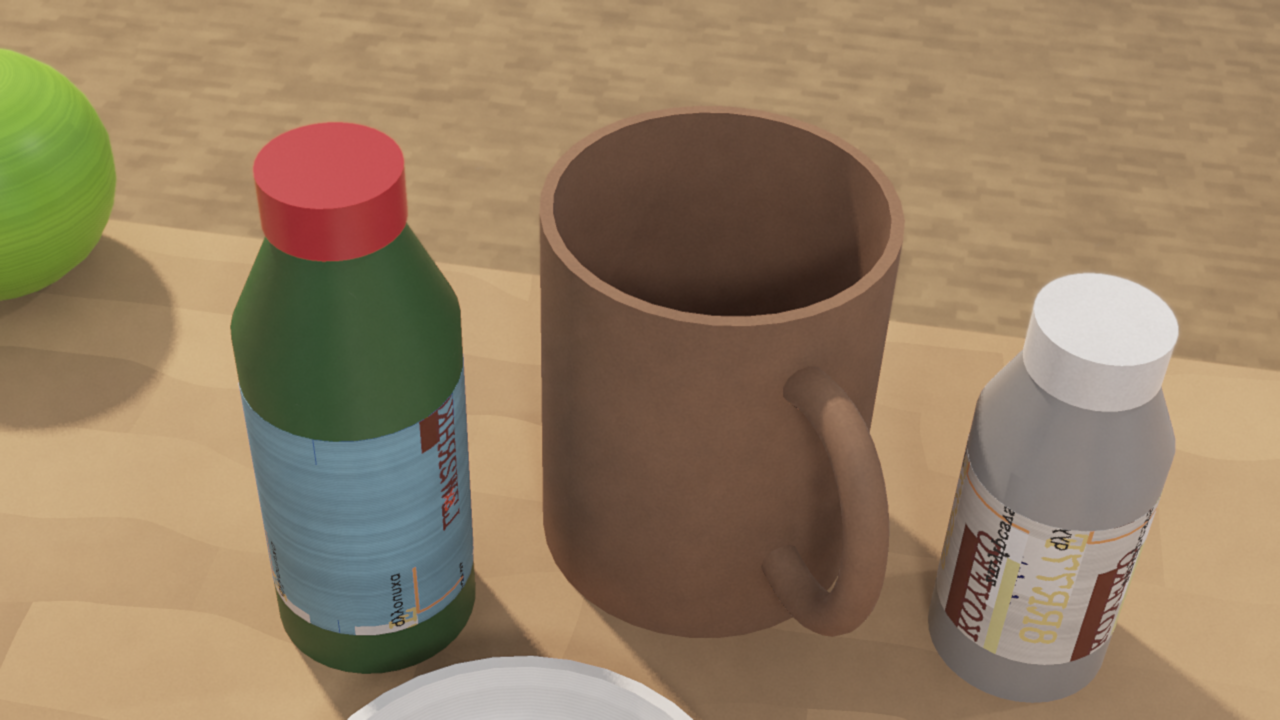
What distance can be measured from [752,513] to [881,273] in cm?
6.6

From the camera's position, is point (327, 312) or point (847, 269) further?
point (847, 269)

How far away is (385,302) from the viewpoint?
0.341 m

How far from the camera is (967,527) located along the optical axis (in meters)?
0.384

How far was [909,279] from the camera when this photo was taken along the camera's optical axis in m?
1.836

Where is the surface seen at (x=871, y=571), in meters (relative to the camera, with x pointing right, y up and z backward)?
(0.049, -0.045, -0.355)

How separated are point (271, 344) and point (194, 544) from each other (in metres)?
0.112

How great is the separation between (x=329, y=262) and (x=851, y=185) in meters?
0.132

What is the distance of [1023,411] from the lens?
359 millimetres

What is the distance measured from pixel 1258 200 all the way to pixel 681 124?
1723 millimetres

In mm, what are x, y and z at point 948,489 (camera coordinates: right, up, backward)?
(85, -36, -457)

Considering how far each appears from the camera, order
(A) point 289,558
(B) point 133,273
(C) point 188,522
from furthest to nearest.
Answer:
(B) point 133,273, (C) point 188,522, (A) point 289,558

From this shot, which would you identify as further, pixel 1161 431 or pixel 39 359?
pixel 39 359

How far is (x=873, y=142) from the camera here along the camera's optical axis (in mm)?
2032

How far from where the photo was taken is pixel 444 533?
38.6 centimetres

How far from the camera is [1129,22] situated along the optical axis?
7.434 feet

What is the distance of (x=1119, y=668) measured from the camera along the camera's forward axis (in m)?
0.413
